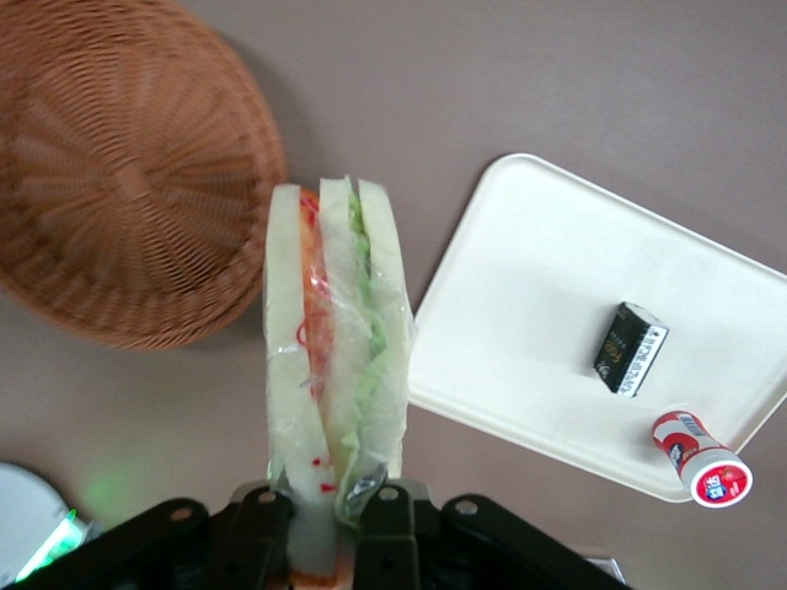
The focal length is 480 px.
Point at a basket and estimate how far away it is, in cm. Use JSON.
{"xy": [117, 184], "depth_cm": 42.3}
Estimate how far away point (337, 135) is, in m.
0.42
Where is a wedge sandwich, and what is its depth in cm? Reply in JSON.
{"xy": [330, 332], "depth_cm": 12.3}
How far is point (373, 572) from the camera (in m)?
0.08
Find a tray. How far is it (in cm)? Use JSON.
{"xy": [529, 306], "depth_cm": 46.6}
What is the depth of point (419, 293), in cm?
46.6
